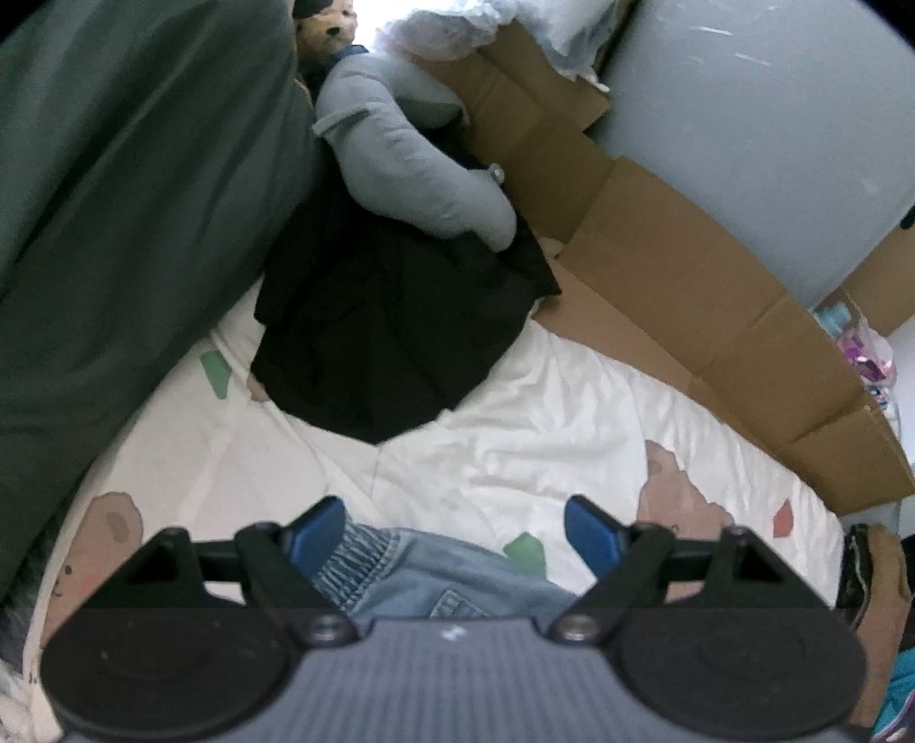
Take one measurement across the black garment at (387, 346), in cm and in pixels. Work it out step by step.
Physical size ≈ 20.6 cm
Opposite edges: (354, 437), (428, 236)
Apparent size = √((428 − 354)² + (437 − 236)²) = 214 px
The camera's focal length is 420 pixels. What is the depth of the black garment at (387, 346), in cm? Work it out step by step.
Depth = focal length × physical size / apparent size = 420 × 20.6 / 214 = 40.4 cm
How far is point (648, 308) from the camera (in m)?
0.589
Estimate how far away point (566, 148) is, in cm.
48.0
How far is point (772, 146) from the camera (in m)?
0.343
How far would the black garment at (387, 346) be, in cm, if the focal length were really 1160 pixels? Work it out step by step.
Depth = focal length × physical size / apparent size = 1160 × 20.6 / 214 = 111.7 cm
